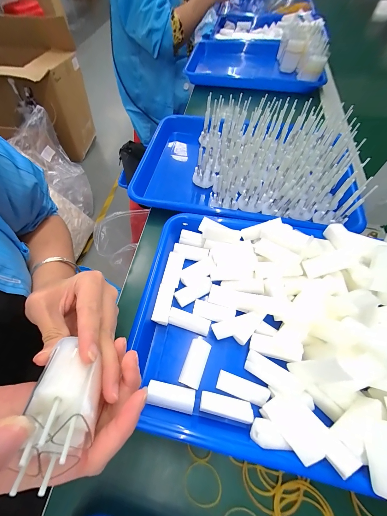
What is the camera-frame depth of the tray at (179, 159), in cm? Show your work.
Edge pixels: (119, 181), (363, 209)
Physical size parallel to the image plane ≈ 39.5 cm
Size in the image = √((363 - 119)² + (209 - 181)²) = 246 px
Focal length ≈ 220 px
Depth = focal length × physical size / size in the image = 220 × 39.5 / 246 = 35.3 cm
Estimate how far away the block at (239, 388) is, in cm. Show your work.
Edge pixels: (217, 378), (268, 399)
Physical size parallel to the image plane ≈ 5.2 cm
Size in the image = √((268 - 217)² + (399 - 378)²) = 55 px
Depth = focal length × physical size / size in the image = 220 × 5.2 / 55 = 20.8 cm
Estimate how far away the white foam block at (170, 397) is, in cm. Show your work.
Edge pixels: (147, 390), (194, 402)
Physical size parallel to the image plane ≈ 4.6 cm
Size in the image = √((194 - 147)² + (402 - 390)²) = 49 px
Depth = focal length × physical size / size in the image = 220 × 4.6 / 49 = 20.7 cm
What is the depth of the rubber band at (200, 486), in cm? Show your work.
Edge pixels: (202, 459), (202, 508)
Physical size parallel to the image plane ≈ 4.2 cm
Size in the image = 508 - 459 = 49 px
Depth = focal length × physical size / size in the image = 220 × 4.2 / 49 = 18.9 cm
